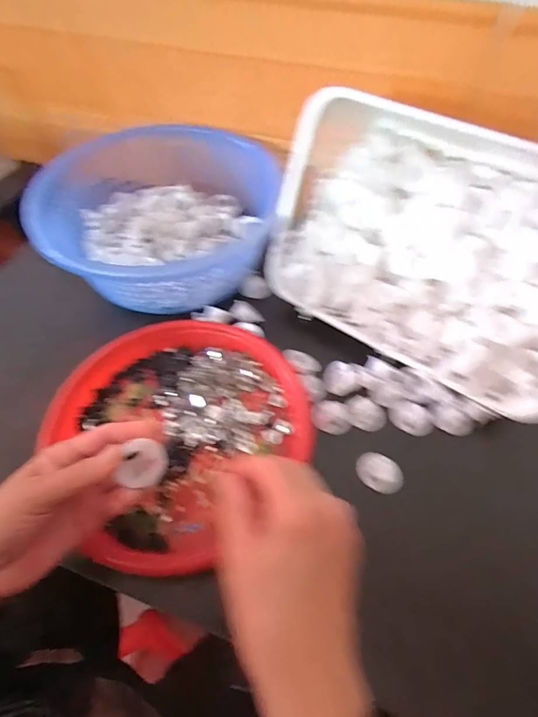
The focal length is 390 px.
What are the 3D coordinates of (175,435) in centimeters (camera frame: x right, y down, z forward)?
(-9.1, 7.5, 38.0)

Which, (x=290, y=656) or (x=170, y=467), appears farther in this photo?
(x=170, y=467)

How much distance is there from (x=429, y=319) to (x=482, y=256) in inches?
2.90

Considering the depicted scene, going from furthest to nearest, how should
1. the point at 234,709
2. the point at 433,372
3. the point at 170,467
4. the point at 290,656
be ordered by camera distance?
the point at 234,709, the point at 433,372, the point at 170,467, the point at 290,656

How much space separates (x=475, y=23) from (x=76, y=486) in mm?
511

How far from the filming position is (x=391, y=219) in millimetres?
403

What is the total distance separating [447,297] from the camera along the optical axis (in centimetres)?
38.8

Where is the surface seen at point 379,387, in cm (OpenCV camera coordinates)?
(11.3, 3.0, 40.3)

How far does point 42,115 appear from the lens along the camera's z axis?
54.7 centimetres

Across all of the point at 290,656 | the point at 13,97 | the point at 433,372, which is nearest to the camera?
the point at 290,656

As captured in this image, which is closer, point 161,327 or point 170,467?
point 170,467

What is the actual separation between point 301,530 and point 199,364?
24.3cm

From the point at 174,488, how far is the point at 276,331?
0.769ft

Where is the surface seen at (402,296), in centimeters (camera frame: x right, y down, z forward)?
(13.4, -6.2, 39.6)

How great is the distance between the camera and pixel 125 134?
494 millimetres

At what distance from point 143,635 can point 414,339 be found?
2.481ft

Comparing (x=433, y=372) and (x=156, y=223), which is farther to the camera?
(x=156, y=223)

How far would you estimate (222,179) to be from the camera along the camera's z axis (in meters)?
0.552

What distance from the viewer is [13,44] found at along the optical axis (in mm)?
508

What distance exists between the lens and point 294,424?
0.390 meters

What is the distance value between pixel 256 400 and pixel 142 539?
0.161m

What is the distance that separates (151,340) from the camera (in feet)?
1.393

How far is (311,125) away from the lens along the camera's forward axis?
0.354 meters
